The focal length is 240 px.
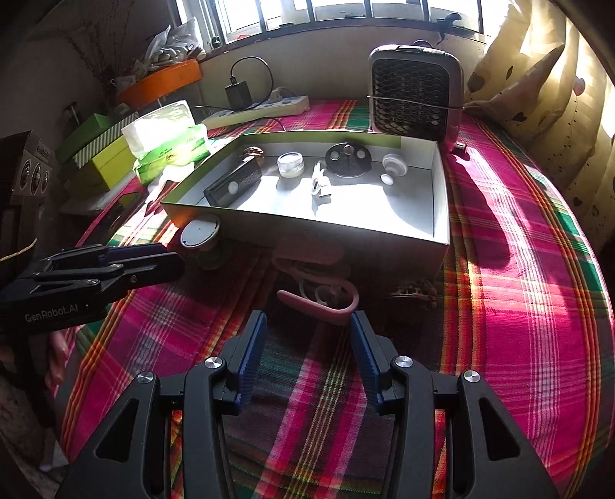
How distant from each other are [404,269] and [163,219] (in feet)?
0.844

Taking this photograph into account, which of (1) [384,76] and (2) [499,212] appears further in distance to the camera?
(1) [384,76]

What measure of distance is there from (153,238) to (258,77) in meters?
0.553

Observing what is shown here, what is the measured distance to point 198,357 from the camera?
13.0cm

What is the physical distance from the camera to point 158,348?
13.7cm

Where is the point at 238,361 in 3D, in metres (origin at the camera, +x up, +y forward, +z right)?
(-0.038, 0.079, -0.025)

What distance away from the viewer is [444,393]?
2.43 inches

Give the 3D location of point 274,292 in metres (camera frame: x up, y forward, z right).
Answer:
(-0.023, 0.154, -0.021)

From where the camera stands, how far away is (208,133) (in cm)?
45.7

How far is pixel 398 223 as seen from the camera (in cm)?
17.2

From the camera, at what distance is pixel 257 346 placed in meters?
0.097

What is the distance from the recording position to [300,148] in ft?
0.841

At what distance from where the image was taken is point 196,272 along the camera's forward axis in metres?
0.178

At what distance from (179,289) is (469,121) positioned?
540 mm

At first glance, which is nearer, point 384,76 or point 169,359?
point 169,359

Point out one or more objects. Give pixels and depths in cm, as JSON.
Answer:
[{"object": "pink ear-hook earphone", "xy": [327, 303], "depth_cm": 13.1}]

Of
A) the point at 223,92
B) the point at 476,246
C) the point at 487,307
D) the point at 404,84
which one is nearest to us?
the point at 487,307

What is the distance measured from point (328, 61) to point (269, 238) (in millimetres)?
541
